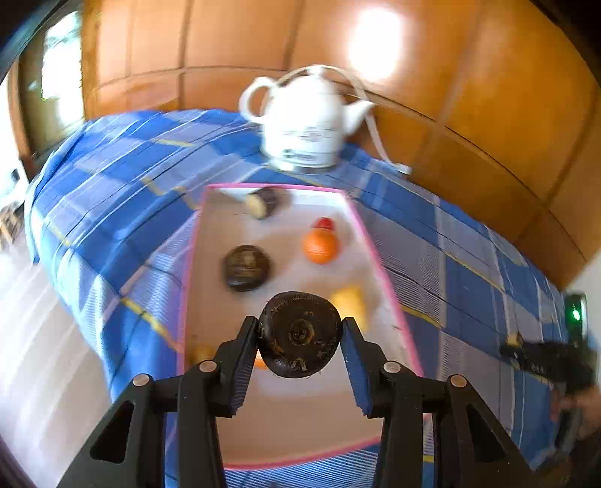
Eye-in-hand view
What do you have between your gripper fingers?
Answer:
A dark, round object
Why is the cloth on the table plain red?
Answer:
It isn't; it's a blue plaid cloth.
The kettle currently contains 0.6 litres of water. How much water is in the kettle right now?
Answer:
0.6 litres
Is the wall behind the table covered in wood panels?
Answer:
Yes, the wall behind the table has wood panelling.
Report the depth value at the white electric kettle at <308, 124>. Round it. Answer in a sentence.
Answer:
It's roughly 13 in from the lens.
Please report the distance between the lens and the dark round fruit at <299, 334>. Round it. Tell me briefly.
Answer:
About 4 in from the camera.
Estimate depth: the spot at pixel <443, 266>. Round it. Tell me briefly.
Answer:
Looks like 12 in.
